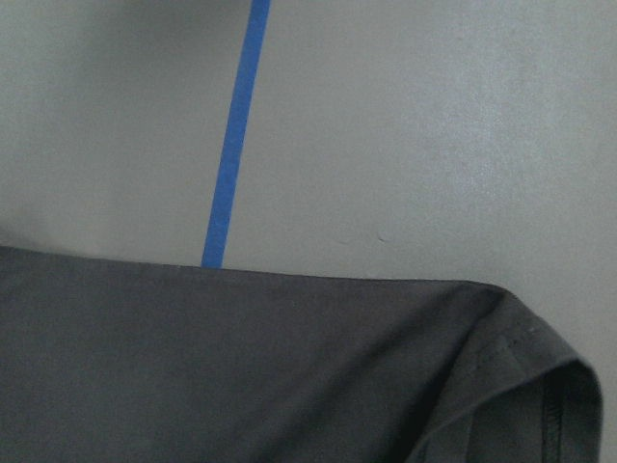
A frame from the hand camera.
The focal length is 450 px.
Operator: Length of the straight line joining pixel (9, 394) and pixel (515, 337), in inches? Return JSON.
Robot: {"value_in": 8.7}
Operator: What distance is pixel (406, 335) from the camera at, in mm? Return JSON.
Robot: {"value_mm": 199}
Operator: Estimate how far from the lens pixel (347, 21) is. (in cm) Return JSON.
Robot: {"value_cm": 23.5}
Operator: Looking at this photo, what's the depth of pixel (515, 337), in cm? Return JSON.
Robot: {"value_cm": 16.8}
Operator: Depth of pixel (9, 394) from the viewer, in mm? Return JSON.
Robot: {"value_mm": 203}
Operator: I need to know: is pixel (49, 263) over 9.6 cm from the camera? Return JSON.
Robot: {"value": true}
